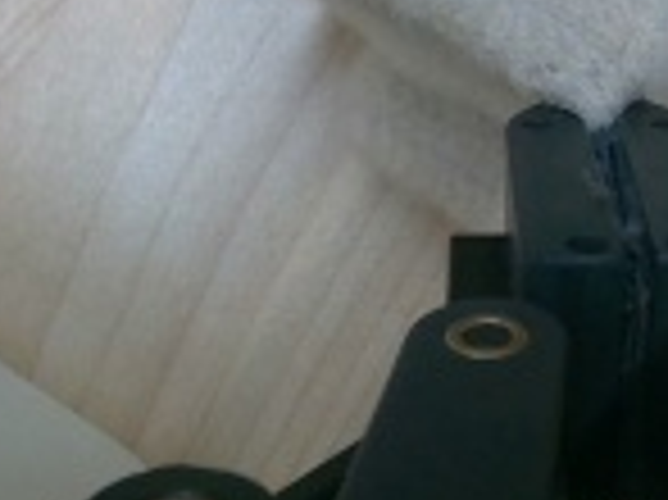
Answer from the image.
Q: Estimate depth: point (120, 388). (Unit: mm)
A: 162 mm
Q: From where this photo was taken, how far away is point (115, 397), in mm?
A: 162 mm
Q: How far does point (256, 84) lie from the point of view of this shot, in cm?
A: 16.3 cm
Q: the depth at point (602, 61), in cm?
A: 10.7 cm
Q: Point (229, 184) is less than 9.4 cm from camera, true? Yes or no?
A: no
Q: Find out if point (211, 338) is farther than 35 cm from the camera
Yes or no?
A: no
